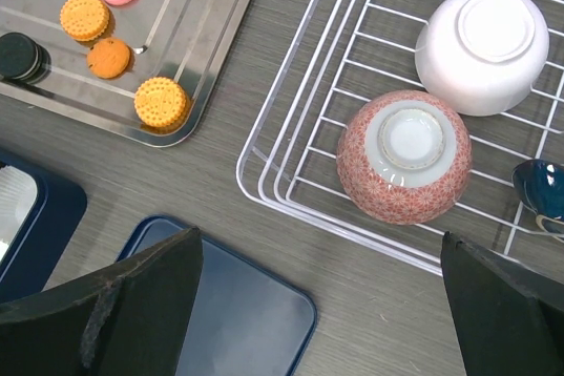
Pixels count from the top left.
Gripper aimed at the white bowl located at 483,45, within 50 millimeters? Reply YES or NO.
NO

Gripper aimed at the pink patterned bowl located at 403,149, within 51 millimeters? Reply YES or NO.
NO

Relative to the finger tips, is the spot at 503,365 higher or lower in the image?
lower

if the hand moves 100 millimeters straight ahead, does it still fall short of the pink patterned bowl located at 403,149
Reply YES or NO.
YES

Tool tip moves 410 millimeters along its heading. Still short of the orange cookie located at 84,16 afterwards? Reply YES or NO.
NO

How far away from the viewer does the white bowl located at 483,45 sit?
316 millimeters

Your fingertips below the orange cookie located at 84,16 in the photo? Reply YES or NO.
YES

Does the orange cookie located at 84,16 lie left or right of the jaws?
left

